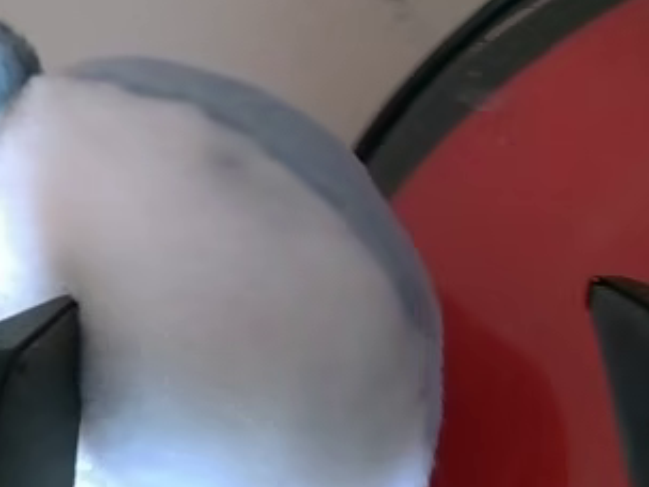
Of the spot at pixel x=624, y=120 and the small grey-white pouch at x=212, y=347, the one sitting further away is the spot at pixel x=624, y=120.
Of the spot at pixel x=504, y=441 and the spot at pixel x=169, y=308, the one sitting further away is the spot at pixel x=504, y=441.
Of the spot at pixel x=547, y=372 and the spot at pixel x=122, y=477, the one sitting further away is the spot at pixel x=547, y=372.
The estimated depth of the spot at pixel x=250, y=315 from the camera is 0.126 meters.
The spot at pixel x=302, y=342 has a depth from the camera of 0.127 meters.
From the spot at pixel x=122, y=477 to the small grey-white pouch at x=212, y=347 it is 0.025 meters.
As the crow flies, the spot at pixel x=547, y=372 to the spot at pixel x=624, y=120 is 0.054 meters.
